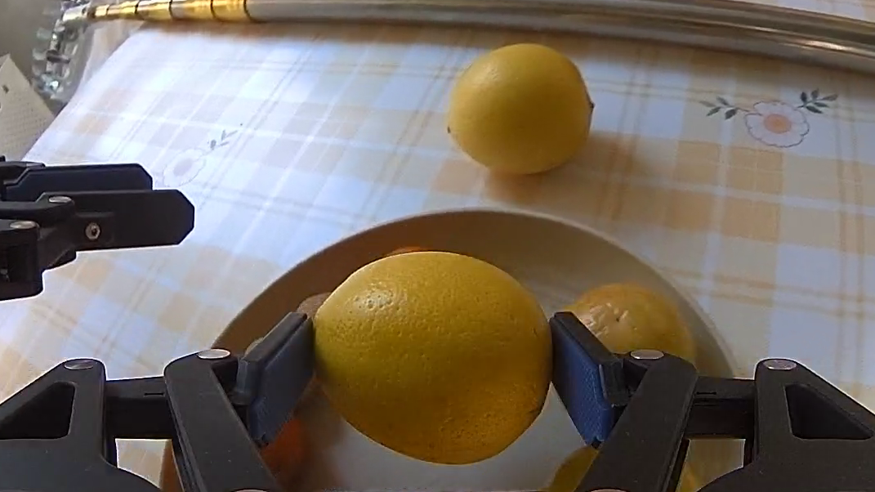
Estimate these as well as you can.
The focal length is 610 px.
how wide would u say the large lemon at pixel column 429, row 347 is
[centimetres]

It measures about 4.9 cm.

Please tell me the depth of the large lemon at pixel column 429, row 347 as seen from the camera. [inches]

I'd say 4.6 in.

